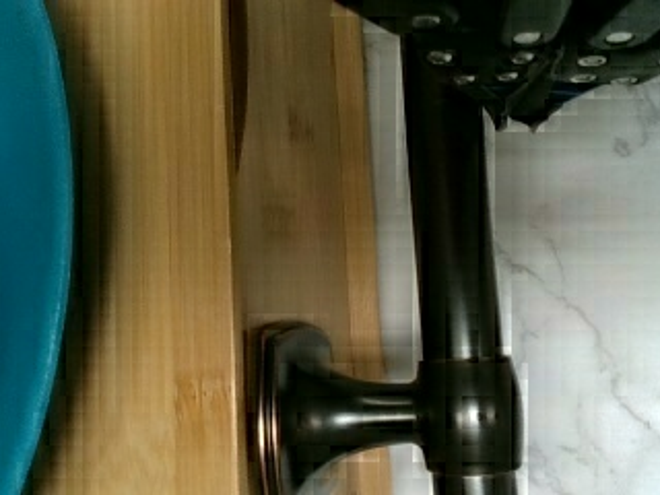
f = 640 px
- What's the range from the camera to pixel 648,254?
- 202 millimeters
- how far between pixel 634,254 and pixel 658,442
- 60 millimeters
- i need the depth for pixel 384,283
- 221 millimeters
